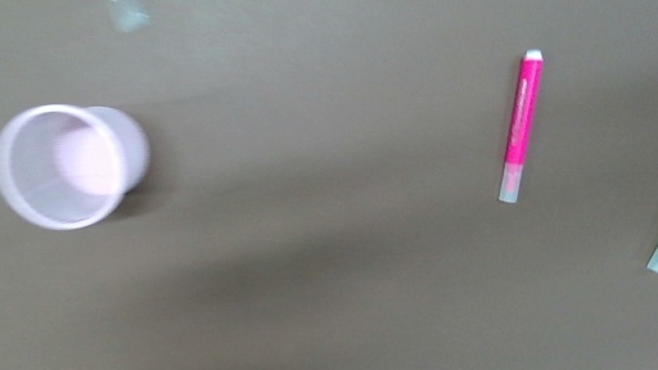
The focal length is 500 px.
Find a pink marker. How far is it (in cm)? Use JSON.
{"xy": [532, 61], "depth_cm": 41.8}
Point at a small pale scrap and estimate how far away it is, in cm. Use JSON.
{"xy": [127, 12], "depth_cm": 40.5}
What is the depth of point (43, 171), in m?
0.399
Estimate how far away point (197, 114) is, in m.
0.429
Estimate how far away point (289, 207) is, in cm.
45.3
